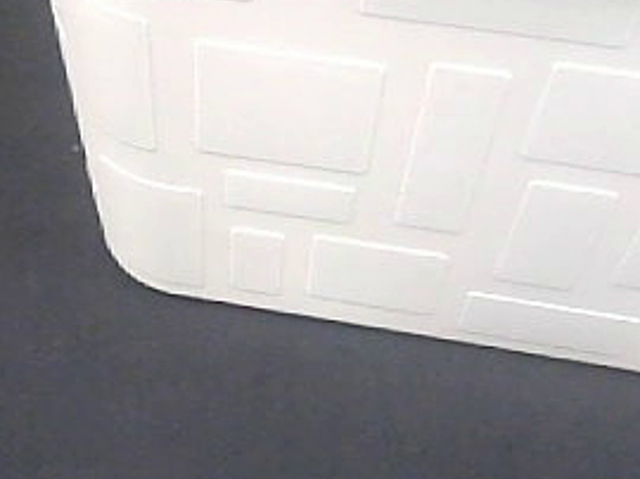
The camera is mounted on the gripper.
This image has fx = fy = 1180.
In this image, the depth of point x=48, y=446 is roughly 35.9 cm.
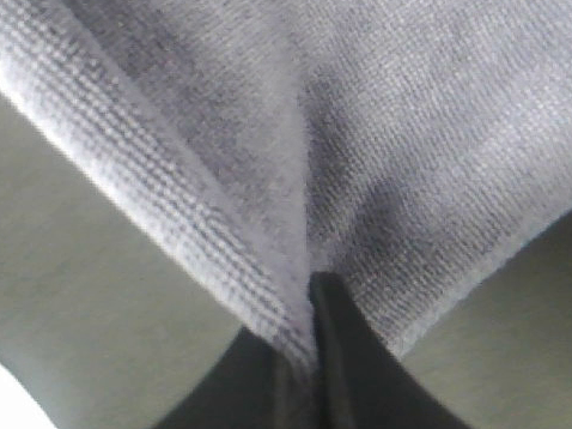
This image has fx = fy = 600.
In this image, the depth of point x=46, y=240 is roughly 25.3 cm.
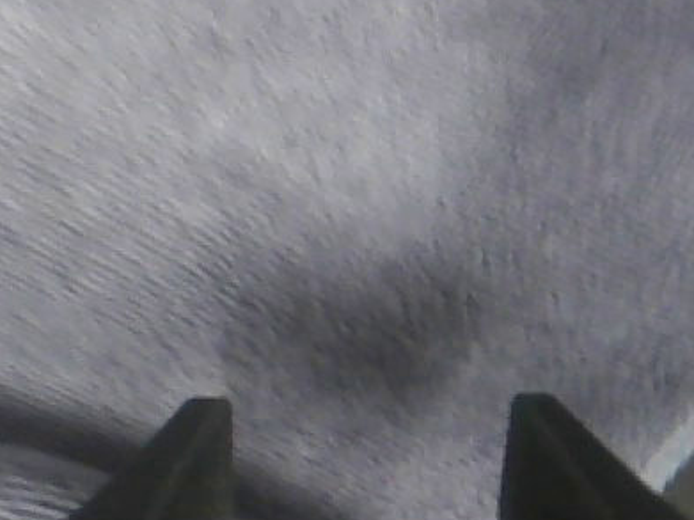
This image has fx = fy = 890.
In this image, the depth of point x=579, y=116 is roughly 12.4 cm.
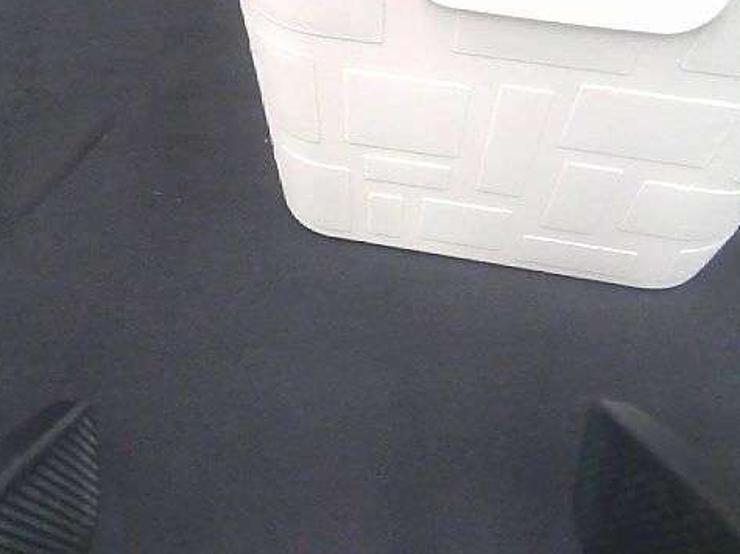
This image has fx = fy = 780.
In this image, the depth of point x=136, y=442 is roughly 34.0 cm.
